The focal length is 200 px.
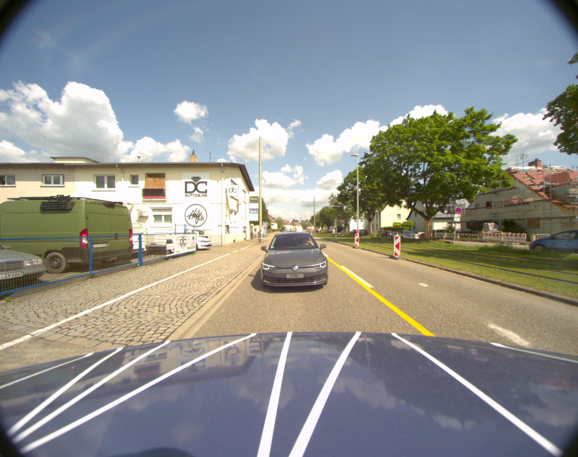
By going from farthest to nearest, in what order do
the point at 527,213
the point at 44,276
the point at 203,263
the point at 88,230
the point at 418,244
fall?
1. the point at 527,213
2. the point at 418,244
3. the point at 203,263
4. the point at 88,230
5. the point at 44,276

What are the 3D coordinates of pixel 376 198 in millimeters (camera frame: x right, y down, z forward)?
(14998, -5539, 35422)

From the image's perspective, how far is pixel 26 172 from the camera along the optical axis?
17938 mm

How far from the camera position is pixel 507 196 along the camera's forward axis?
89.8ft

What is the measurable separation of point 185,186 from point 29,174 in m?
13.9

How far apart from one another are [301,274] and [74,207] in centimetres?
779

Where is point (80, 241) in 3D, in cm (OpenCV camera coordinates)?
(-685, 34, 663)

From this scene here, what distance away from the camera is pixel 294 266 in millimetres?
4865

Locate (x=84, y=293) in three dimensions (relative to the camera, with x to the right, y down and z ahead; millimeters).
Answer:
(-5264, 1610, 5196)

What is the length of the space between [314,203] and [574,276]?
46411 mm

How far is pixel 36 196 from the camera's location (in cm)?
1794

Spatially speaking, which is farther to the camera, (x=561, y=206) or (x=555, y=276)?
(x=561, y=206)

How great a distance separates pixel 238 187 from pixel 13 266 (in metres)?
18.8

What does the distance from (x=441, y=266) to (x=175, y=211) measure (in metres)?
19.2

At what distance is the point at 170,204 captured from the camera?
1787cm

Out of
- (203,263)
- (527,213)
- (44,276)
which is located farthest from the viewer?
(527,213)

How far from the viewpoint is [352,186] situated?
40.2m

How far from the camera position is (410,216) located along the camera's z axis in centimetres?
4944

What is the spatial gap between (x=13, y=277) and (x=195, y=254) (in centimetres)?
817

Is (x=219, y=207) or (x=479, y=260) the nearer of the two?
(x=479, y=260)

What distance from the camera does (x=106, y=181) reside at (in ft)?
59.2

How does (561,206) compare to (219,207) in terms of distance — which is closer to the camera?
(219,207)

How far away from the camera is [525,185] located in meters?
25.3
